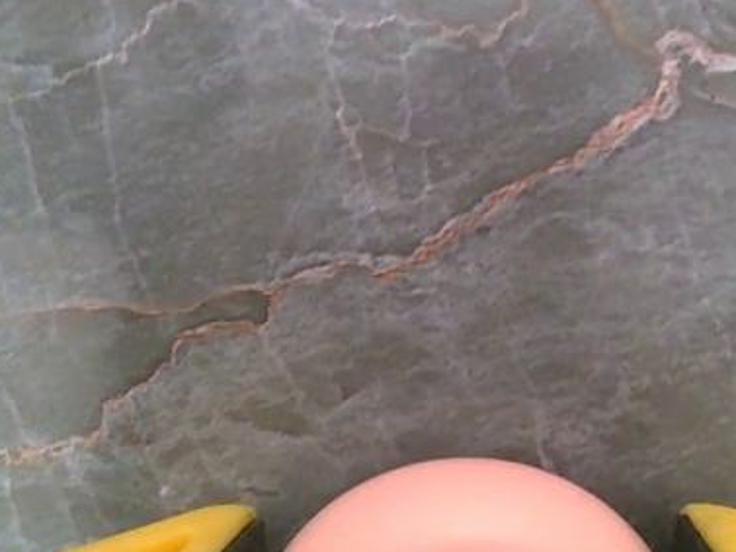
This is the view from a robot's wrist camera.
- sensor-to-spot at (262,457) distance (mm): 96
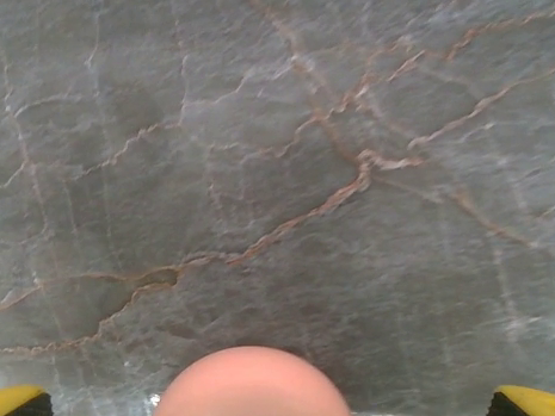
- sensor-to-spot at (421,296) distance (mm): 113
